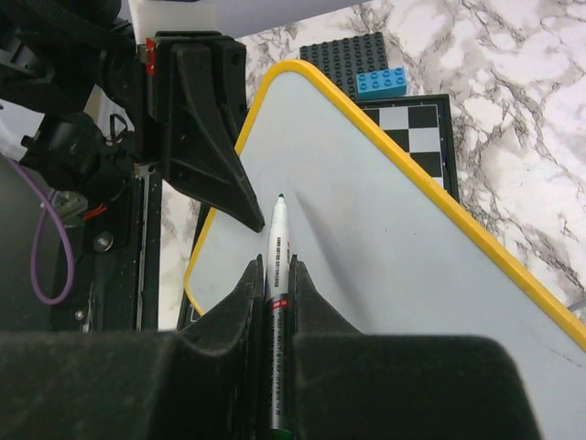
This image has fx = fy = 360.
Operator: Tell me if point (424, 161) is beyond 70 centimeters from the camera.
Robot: Nope
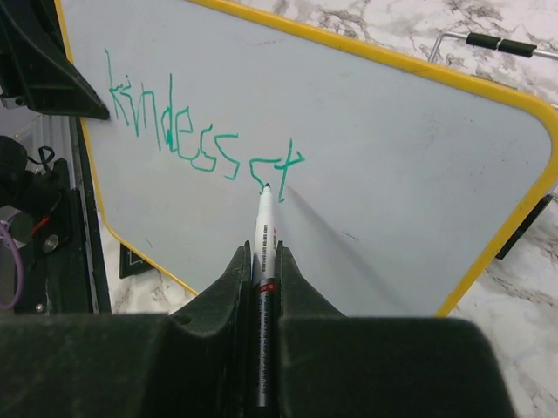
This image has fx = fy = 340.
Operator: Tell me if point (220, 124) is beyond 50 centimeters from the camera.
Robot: Nope
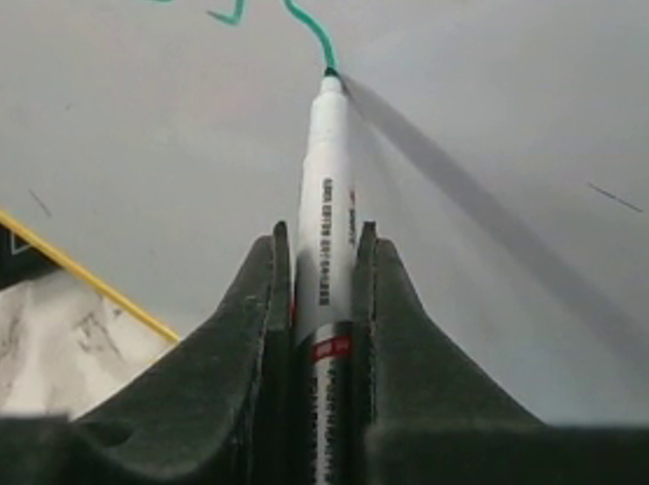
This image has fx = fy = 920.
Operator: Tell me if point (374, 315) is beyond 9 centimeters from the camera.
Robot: Yep
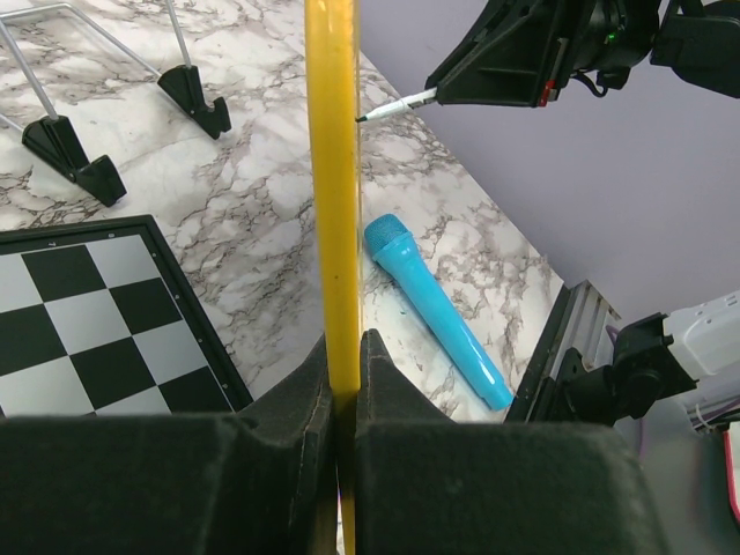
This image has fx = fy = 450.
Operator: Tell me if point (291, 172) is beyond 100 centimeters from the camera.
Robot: Nope
